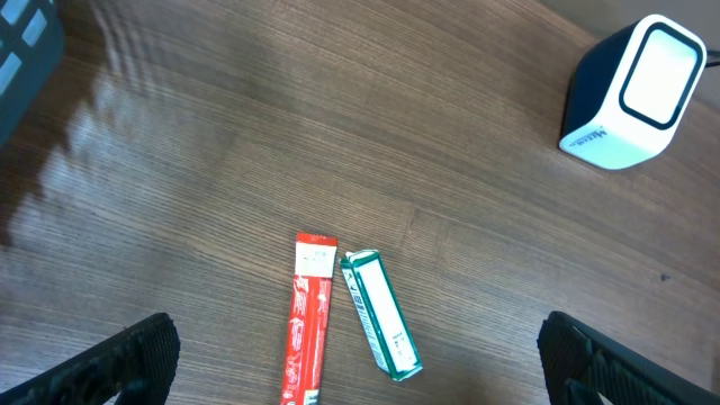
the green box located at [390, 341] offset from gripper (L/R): right by 0.023 meters
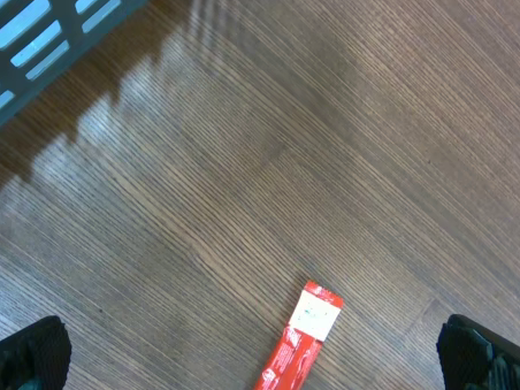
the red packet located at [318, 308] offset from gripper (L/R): right by 0.043 meters
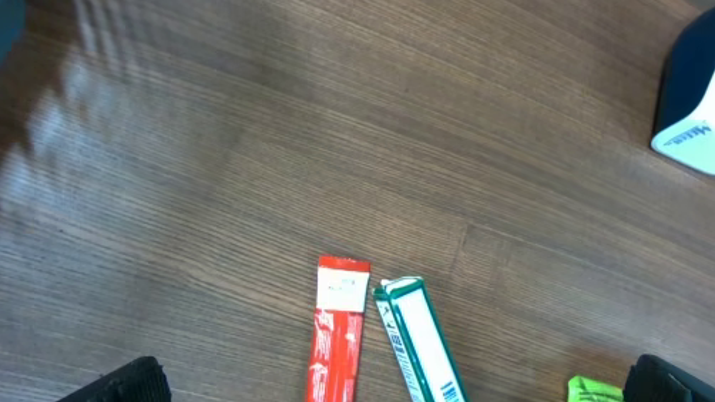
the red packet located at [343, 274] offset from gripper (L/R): left by 0.034 meters
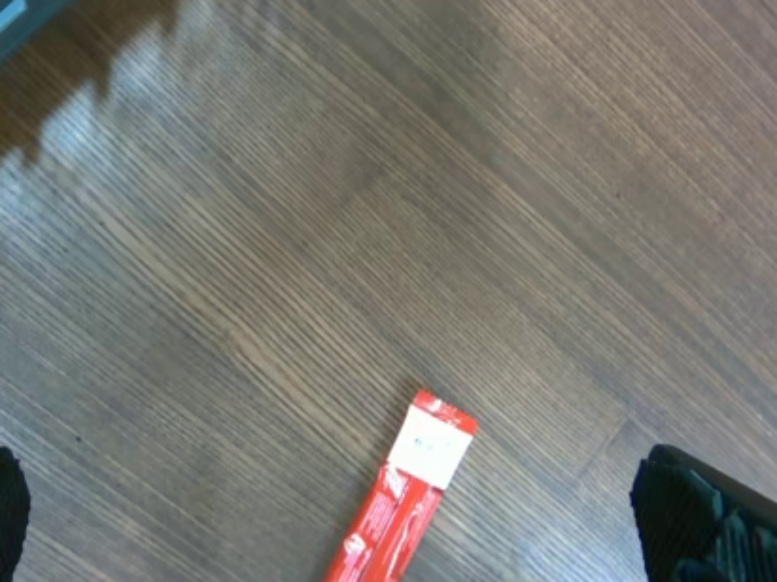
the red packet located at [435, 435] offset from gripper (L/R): right by 0.043 meters
